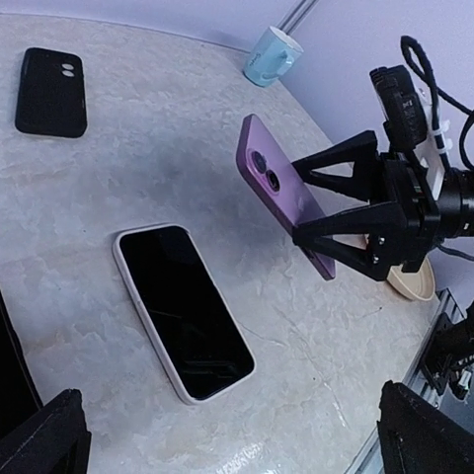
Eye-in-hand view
(1) How far off is the phone case at (50,104) from whoever took this picture, in inches?
Solution: 12.4
(2) Estimate depth: the pale blue mug. [inches]
Solution: 22.9
(3) how long is the thing, the black phone at (203,353)
[inches]
Solution: 5.8
